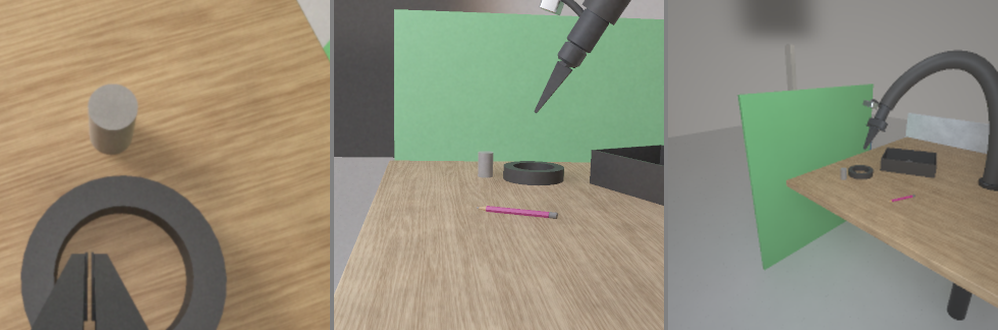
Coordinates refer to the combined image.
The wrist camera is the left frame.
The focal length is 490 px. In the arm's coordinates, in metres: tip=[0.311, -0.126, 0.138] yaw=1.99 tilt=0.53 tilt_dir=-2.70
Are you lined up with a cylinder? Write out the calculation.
Cylinder: pixel (111, 118)
Where the gripper would land: (93, 279)
Gap right in the picture ≈ 0.011 m
Gap up in the picture ≈ 0.084 m
Picture right, in the arm's axes = (cos(yaw), sin(yaw)) = (cos(1.99), sin(1.99)) = (-0.407, 0.913)
Picture up, in the arm's axes = (-sin(yaw), cos(yaw)) = (-0.913, -0.407)
Move = gap right × picture right + gap up × picture up = 0.011 × (-0.407, 0.913) + 0.084 × (-0.913, -0.407) = (-0.081, -0.024) m
Goal = tip + move = (0.311, -0.126) + (-0.081, -0.024) = (0.230, -0.150) m
Distance to move = √((-0.081)² + (-0.024)²) = 0.084 m
Lined up (within 0.02 m)? 0.084 ≥ 0.02, so no
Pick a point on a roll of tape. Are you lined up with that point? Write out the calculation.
Roll of tape: pixel (165, 215)
Where the gripper would land: (93, 279)
Gap right in the picture ≈ 0.041 m
Gap up in the picture ≈ 0.033 m
Picture right, in the arm's axes = (cos(yaw), sin(yaw)) = (cos(1.99), sin(1.99)) = (-0.407, 0.913)
Picture up, in the arm's axes = (-sin(yaw), cos(yaw)) = (-0.913, -0.407)
Move = gap right × picture right + gap up × picture up = 0.041 × (-0.407, 0.913) + 0.033 × (-0.913, -0.407) = (-0.047, 0.024) m
Goal = tip + move = (0.311, -0.126) + (-0.047, 0.024) = (0.264, -0.102) m
Distance to move = √((-0.047)² + 0.024²) = 0.053 m
Lined up (within 0.02 m)? 0.053 ≥ 0.02, so no
